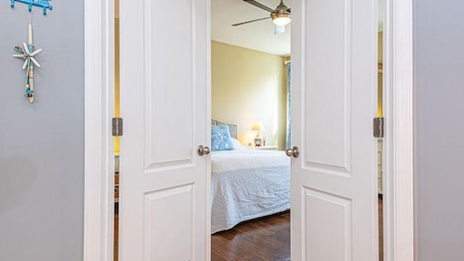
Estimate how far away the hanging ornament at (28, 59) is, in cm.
114.1
